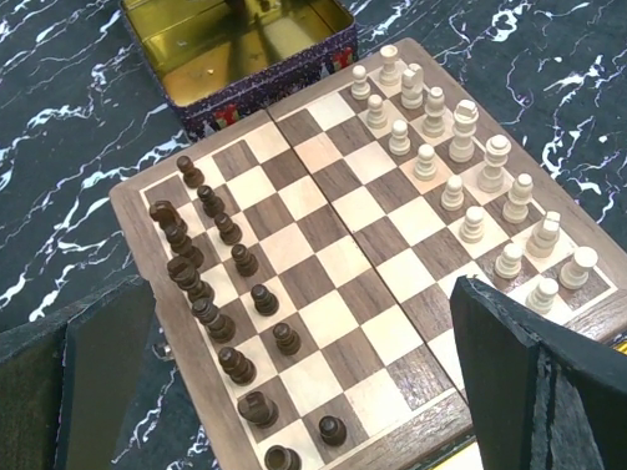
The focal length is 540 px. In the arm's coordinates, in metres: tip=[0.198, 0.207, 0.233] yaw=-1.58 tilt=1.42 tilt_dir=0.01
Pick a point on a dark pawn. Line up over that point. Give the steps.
Dark pawn: pixel (234, 363)
Spot straight below the gripper: (364, 428)
Error right in the image ≈ -0.070 m
Error up in the image ≈ 0.033 m
Image right, in the arm's axes = (cos(yaw), sin(yaw)) = (cos(-1.58), sin(-1.58)) = (-0.009, -1.000)
Image up, in the arm's axes = (-sin(yaw), cos(yaw)) = (1.000, -0.009)
Move = error right × image right + error up × image up = -0.070 × (-0.009, -1.000) + 0.033 × (1.000, -0.009) = (0.034, 0.070) m
Goal = tip + move = (0.198, 0.207) + (0.034, 0.070) = (0.232, 0.277) m
Distance to move = √(0.034² + 0.070²) = 0.078 m
Lined up before moving (within 0.02 m)? 0.078 ≥ 0.02, so no
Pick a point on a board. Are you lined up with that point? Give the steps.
Board: pixel (349, 228)
Spot straight below the gripper: (364, 428)
Error right in the image ≈ -0.003 m
Error up in the image ≈ 0.134 m
Image right, in the arm's axes = (cos(yaw), sin(yaw)) = (cos(-1.58), sin(-1.58)) = (-0.009, -1.000)
Image up, in the arm's axes = (-sin(yaw), cos(yaw)) = (1.000, -0.009)
Move = error right × image right + error up × image up = -0.003 × (-0.009, -1.000) + 0.134 × (1.000, -0.009) = (0.134, 0.002) m
Goal = tip + move = (0.198, 0.207) + (0.134, 0.002) = (0.332, 0.209) m
Distance to move = √(0.134² + 0.002²) = 0.134 m
Lined up (within 0.02 m)? 0.134 ≥ 0.02, so no
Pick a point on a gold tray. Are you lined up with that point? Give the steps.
Gold tray: pixel (213, 39)
Spot straight below the gripper: (364, 428)
Error right in the image ≈ -0.129 m
Error up in the image ≈ 0.372 m
Image right, in the arm's axes = (cos(yaw), sin(yaw)) = (cos(-1.58), sin(-1.58)) = (-0.009, -1.000)
Image up, in the arm's axes = (-sin(yaw), cos(yaw)) = (1.000, -0.009)
Move = error right × image right + error up × image up = -0.129 × (-0.009, -1.000) + 0.372 × (1.000, -0.009) = (0.373, 0.126) m
Goal = tip + move = (0.198, 0.207) + (0.373, 0.126) = (0.571, 0.333) m
Distance to move = √(0.373² + 0.126²) = 0.394 m
Lined up (within 0.02 m)? 0.394 ≥ 0.02, so no
